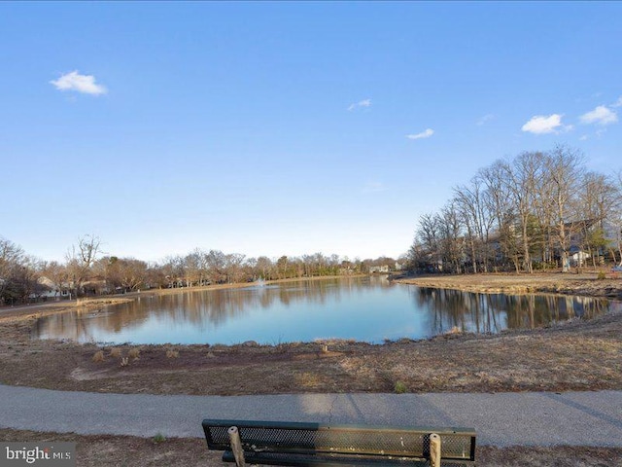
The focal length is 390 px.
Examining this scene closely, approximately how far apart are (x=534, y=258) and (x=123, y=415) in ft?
194

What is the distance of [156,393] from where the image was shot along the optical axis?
6988 mm

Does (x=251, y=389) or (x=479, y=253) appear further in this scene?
(x=479, y=253)

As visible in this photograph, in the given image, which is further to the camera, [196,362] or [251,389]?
[196,362]

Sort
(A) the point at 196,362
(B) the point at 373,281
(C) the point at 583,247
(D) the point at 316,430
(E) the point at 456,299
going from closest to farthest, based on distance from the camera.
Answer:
1. (D) the point at 316,430
2. (A) the point at 196,362
3. (E) the point at 456,299
4. (C) the point at 583,247
5. (B) the point at 373,281

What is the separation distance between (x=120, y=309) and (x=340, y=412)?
4099 cm

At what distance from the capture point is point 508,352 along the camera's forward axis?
846cm

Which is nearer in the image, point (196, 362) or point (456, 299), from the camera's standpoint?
point (196, 362)

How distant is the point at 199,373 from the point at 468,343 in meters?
7.35

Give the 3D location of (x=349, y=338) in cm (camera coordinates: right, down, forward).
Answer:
(171, 465, 1733)

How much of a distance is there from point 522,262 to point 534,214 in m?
7.34

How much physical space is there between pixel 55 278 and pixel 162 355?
71323 mm

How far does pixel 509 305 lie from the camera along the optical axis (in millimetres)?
25250

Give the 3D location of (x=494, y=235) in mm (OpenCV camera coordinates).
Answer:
(28630, 380, 60781)

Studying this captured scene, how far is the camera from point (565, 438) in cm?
422

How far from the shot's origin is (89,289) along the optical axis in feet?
254

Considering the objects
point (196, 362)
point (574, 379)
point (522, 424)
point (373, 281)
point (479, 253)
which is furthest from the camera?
point (373, 281)

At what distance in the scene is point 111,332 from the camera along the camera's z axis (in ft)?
78.8

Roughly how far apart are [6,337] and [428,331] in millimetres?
22882

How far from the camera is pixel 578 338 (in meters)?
9.52

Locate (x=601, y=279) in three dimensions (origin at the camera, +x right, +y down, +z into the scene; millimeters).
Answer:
(22062, 3511, 29578)

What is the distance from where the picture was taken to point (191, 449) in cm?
444

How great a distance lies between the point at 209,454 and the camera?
14.0ft
